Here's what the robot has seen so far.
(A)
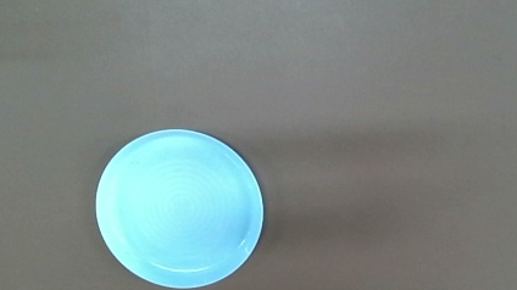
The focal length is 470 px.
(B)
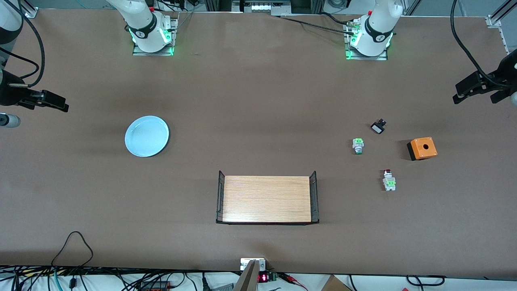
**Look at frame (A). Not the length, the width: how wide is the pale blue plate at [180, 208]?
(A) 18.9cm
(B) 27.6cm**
A

